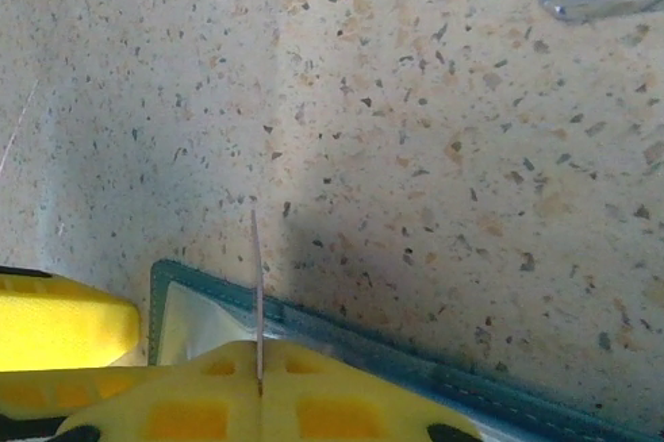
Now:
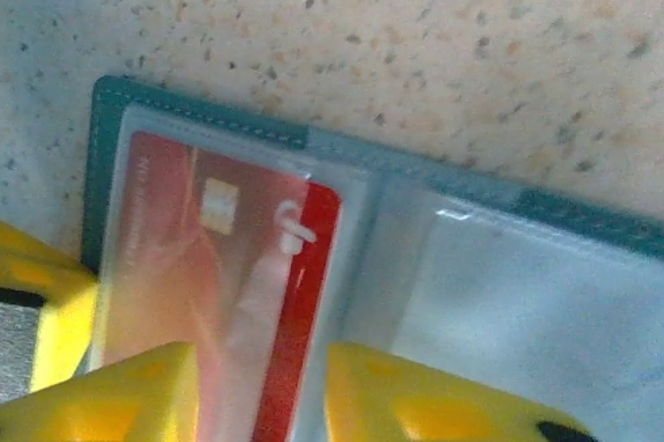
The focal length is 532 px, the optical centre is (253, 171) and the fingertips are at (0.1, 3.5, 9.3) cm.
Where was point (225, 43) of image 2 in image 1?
[234, 242]
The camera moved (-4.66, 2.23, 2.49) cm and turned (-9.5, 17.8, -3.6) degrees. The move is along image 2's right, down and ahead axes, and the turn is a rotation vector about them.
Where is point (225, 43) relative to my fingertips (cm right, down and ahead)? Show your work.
In image 1: (234, 242)
Lens distortion: small
Without the rotation = (234, 242) rotated by (9.5, -17.8, 3.6) degrees = (60, 148)
Shift in x = 60 - 225 = -165 px
Pixels from centre = 60 - 253 = -193 px
Depth = (focal length * move right - pixels from centre * move ahead) / shift = (532 * (-4.66) - (-193) * 2.49) / (-165) = (-2479.12 - (-480.57)) / (-165) = -1998.55 / (-165) = 12.1 cm
Right of the camera = (x - centre x) * depth / focal length = (225 - 253) * 12.1 / 532 = -0.6 cm
Down from the camera = (y - centre y) * depth / focal length = (43 - 171) * 12.1 / 532 = -2.9 cm
Offset = (right, down, depth) - fingertips = (-0.6, -2.9, 12.1) - (0.1, 3.5, 9.3) = (-0.7, -6.4, 2.8) cm
Would closing now pinch that exact spot? no
